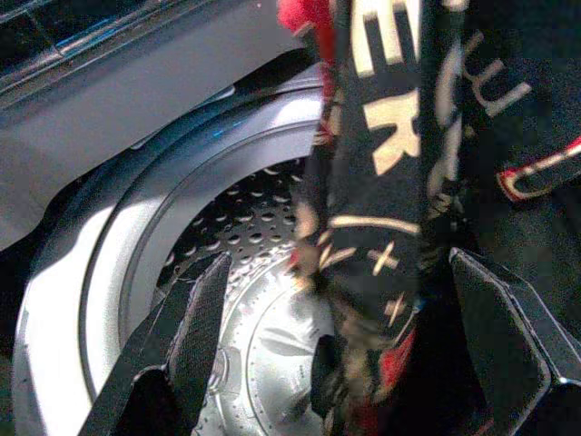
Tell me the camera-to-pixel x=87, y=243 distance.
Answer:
29.6 cm
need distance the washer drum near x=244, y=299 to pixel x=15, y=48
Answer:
51.7 cm
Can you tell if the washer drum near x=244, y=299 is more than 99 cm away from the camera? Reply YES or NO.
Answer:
NO
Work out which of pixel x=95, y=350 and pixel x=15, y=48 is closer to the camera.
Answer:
pixel x=15, y=48
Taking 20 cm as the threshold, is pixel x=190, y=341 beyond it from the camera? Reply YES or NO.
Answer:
NO
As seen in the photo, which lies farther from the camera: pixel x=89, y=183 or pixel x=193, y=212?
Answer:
pixel x=193, y=212
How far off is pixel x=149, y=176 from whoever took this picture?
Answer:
34.2 cm
